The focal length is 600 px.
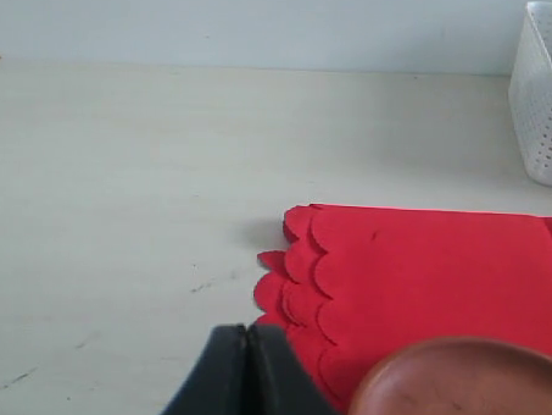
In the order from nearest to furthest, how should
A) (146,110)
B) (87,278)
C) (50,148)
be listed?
(87,278) < (50,148) < (146,110)

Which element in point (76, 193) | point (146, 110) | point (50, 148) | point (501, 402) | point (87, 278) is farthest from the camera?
point (146, 110)

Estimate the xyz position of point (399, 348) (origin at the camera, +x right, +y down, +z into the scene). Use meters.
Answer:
(0.067, 0.077, 0.334)

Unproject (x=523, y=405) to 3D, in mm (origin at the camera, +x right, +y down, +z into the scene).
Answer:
(120, 96, 301)

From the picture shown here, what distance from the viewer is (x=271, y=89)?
1.967 feet

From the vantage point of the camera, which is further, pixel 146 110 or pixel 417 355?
pixel 146 110

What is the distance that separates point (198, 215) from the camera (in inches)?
16.76

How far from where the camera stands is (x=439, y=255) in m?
0.40

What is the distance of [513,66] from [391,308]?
0.36 meters

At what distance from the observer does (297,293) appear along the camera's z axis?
362 mm

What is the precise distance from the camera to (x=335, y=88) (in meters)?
0.61

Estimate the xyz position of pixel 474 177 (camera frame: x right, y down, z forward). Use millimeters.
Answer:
(159, -24, 492)

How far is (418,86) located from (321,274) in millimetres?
322

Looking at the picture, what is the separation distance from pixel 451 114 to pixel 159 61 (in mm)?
301

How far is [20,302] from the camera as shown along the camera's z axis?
0.35 meters

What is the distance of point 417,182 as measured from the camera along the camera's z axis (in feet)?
1.58

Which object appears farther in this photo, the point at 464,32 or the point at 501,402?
the point at 464,32

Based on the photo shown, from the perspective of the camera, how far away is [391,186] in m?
0.47

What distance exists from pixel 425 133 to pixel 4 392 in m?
0.40

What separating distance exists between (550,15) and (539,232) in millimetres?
279

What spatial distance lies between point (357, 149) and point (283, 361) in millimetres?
430

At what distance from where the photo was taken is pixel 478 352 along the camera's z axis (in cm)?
31.4

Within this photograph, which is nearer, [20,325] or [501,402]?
[501,402]
